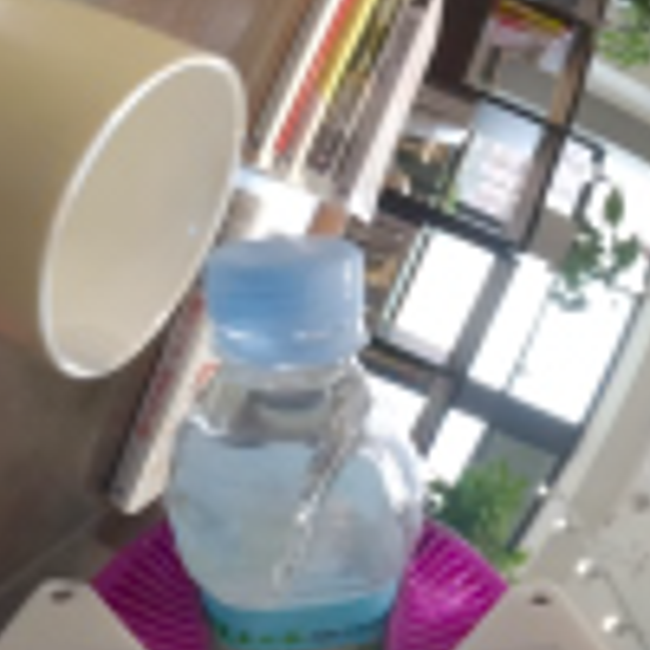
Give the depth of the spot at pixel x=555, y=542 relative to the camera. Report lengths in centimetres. 568.2 centimetres.
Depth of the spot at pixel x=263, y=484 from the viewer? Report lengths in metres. 0.096 metres.
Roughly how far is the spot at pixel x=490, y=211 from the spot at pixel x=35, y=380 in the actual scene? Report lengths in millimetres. 5704 millimetres.
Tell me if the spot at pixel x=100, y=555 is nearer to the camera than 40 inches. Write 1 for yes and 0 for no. 1
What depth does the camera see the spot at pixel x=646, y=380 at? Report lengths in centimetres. 540.5 centimetres.
